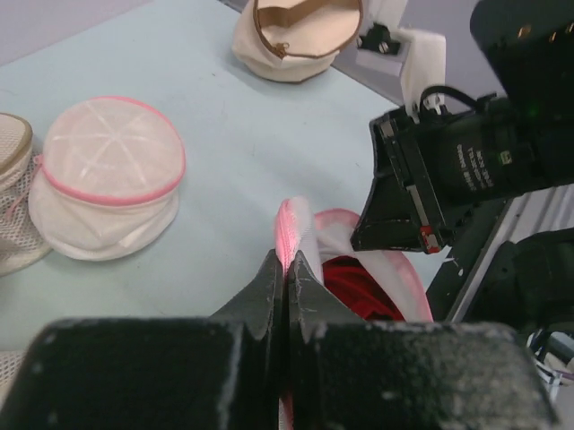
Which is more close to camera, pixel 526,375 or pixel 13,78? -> Pixel 526,375
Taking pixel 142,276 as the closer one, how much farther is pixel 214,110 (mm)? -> Approx. 147 millimetres
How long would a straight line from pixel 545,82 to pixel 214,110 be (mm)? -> Approx. 473 millimetres
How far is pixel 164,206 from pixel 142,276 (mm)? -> Approx. 84 millimetres
